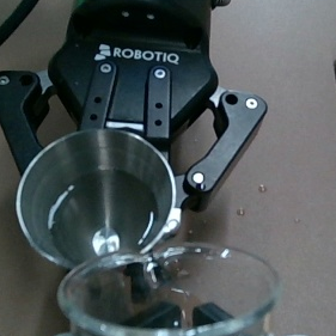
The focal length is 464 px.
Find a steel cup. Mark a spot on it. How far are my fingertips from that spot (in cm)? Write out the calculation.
Where the fingertips would meet: at (192, 312), depth ≈ 16.4 cm
Steel cup: at (93, 195), depth ≈ 15.2 cm
Forward = object depth − fingertip depth = 15.2 − 16.4 = -1.2 cm
Right of the fingertips ≈ -3.2 cm
Down from the fingertips ≈ -4.3 cm
Total distance = √(forward² + right² + down²) = √((-1.2)² + (-3.2)² + (-4.3)²) = 5.5 cm
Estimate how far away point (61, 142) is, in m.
0.147
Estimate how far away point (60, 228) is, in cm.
14.5
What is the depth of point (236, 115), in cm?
19.1
